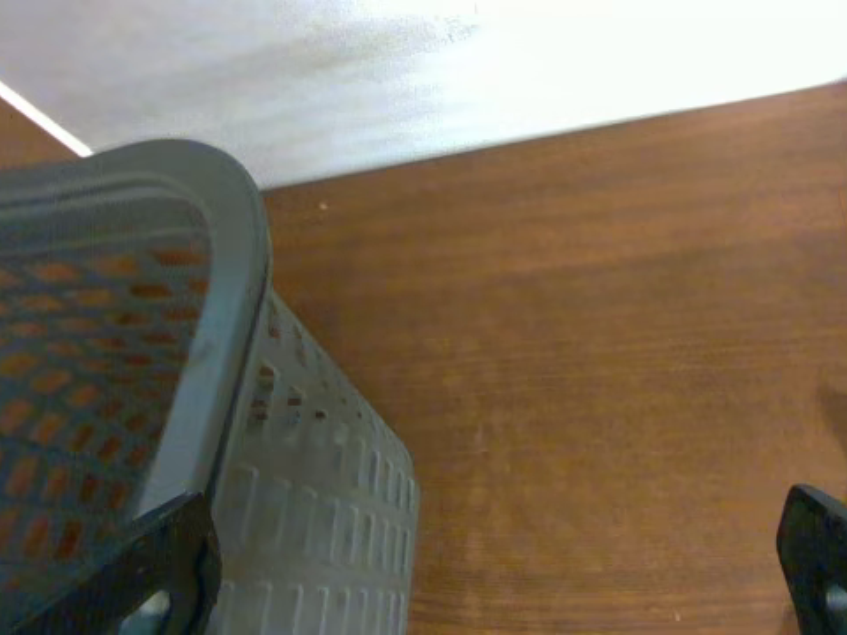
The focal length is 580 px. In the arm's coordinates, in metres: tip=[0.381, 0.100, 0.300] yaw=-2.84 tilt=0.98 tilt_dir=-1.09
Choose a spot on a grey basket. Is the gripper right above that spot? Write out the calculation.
Grey basket: pixel (140, 387)
Where the gripper would land: (624, 600)
Gap right in the image: about -0.304 m
Gap up in the image: about 0.127 m
Image right, in the arm's axes = (cos(yaw), sin(yaw)) = (cos(-2.84), sin(-2.84)) = (-0.955, -0.297)
Image up, in the arm's axes = (-sin(yaw), cos(yaw)) = (0.297, -0.955)
Move = gap right * image right + gap up * image up = -0.304 * (-0.955, -0.297) + 0.127 * (0.297, -0.955) = (0.328, -0.031) m
Goal = tip + move = (0.381, 0.100) + (0.328, -0.031) = (0.709, 0.069) m
Distance to move = sqrt(0.328^2 + (-0.031)^2) = 0.329 m
Lined up (within 0.02 m)? 0.329 >= 0.02, so no
